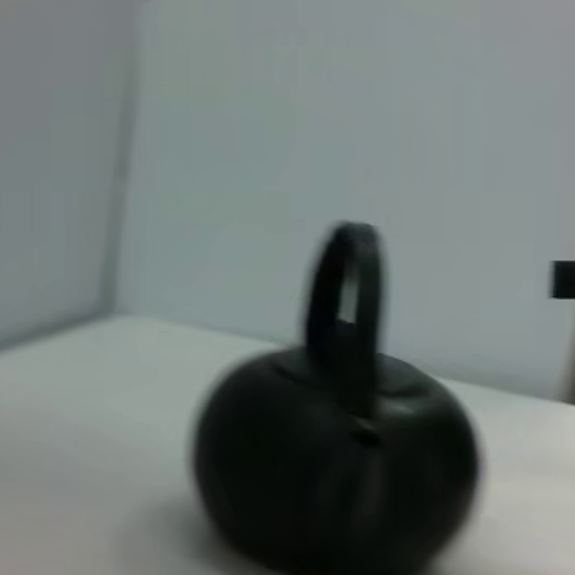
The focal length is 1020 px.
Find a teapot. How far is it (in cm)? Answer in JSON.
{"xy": [333, 458], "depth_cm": 42.1}
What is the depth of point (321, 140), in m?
0.869
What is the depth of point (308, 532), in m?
0.432
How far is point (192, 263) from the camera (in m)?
0.939
